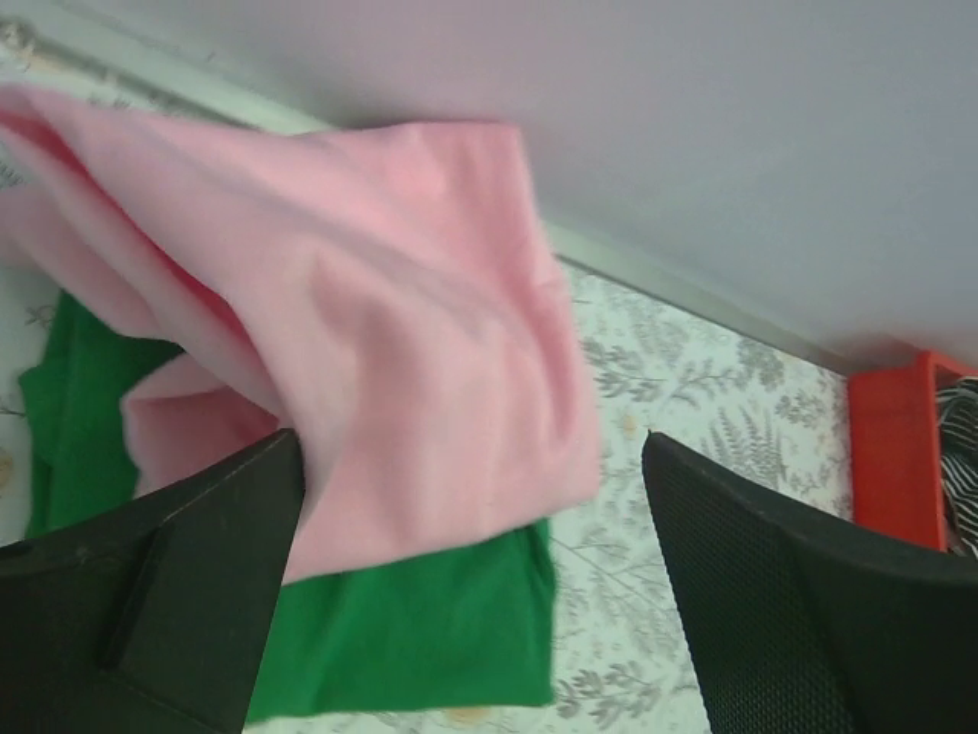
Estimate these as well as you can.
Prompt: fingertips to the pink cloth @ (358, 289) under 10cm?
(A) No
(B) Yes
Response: (B) Yes

